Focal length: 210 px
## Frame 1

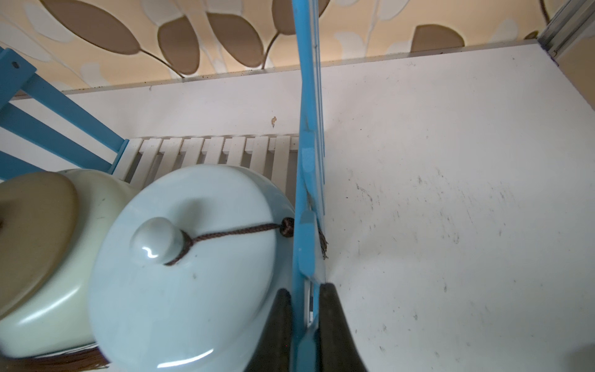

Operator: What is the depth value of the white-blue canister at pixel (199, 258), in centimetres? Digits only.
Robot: 9.9
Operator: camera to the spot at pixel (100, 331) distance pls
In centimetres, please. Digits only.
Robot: 9.7
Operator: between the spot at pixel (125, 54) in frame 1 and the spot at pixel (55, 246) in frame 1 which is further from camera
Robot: spot at pixel (125, 54) in frame 1
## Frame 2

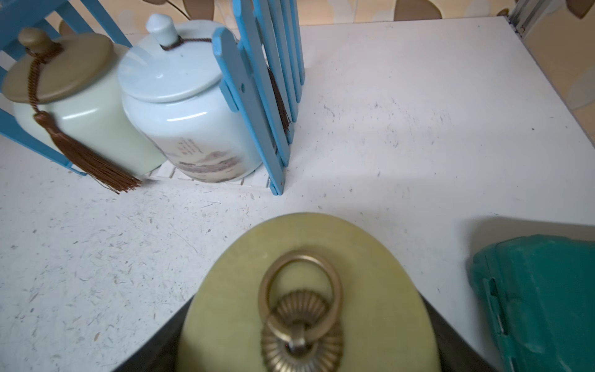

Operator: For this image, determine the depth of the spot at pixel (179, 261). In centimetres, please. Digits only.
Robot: 22.8
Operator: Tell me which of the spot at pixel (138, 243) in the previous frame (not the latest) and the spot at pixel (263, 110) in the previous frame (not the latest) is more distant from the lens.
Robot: spot at pixel (263, 110) in the previous frame (not the latest)
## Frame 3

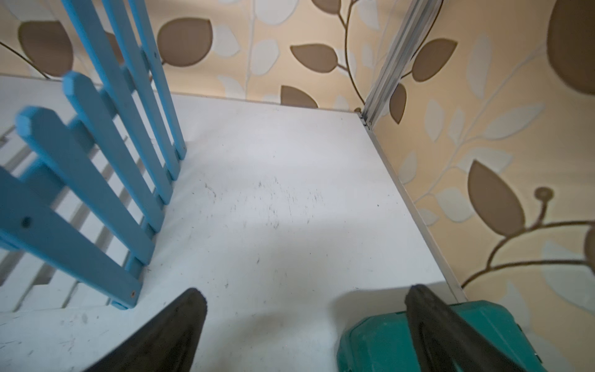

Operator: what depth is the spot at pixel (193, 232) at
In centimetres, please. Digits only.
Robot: 25.7
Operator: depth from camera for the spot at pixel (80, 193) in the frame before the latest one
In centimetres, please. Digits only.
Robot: 28.0
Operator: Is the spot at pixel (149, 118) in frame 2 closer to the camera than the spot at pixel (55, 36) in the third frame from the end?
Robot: Yes.
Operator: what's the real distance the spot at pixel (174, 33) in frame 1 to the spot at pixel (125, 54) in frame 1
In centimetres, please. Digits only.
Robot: 10.0
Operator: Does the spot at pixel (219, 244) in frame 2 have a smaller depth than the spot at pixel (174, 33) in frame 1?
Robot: Yes.
